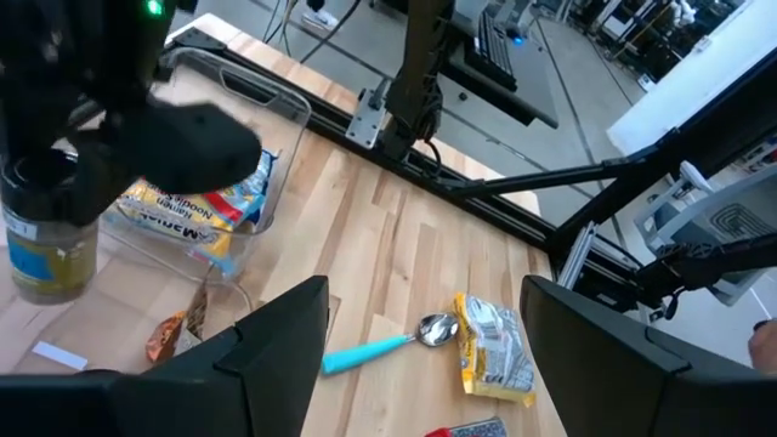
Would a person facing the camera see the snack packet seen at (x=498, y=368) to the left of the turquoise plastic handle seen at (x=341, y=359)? Yes
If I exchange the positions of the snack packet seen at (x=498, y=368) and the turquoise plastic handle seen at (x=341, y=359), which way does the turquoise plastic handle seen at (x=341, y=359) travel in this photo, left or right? Right
